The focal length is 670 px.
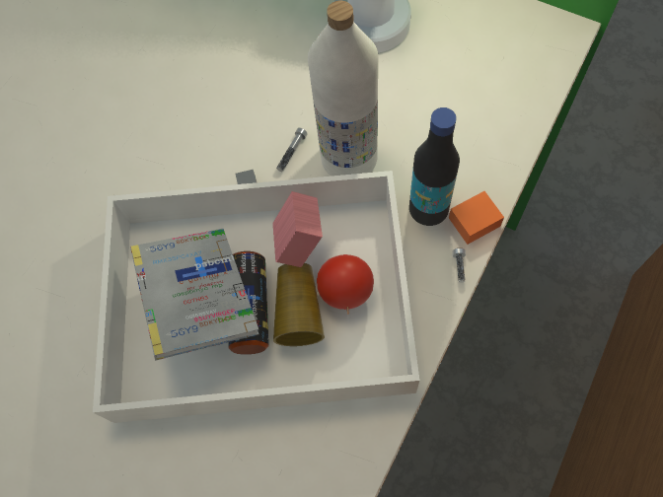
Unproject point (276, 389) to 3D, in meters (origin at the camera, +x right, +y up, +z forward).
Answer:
(-0.067, -0.173, 0.823)

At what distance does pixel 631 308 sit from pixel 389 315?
948 mm

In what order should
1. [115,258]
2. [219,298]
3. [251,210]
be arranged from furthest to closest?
1. [251,210]
2. [115,258]
3. [219,298]

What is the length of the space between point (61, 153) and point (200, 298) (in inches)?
15.61

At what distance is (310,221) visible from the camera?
868 mm

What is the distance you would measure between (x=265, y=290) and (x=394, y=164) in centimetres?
28.7

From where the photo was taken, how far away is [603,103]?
2019 millimetres

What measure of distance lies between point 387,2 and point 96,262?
1.974ft

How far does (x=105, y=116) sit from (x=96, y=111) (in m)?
0.019

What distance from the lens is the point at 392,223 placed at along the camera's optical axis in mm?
925

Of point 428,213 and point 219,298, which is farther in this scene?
point 428,213

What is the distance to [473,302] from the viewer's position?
70.15 inches

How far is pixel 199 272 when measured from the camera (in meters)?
0.889

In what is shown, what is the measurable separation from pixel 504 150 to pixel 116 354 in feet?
2.104

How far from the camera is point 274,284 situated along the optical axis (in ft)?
3.142

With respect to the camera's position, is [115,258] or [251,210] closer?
[115,258]

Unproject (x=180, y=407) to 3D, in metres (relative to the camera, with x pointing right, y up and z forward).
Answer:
(-0.188, -0.199, 0.843)

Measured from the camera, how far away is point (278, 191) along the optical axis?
3.136ft

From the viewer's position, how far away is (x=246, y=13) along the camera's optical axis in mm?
1172

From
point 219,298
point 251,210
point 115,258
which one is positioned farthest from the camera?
point 251,210

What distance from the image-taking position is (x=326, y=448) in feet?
2.834

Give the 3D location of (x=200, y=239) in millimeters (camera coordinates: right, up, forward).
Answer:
(-180, 13, 931)
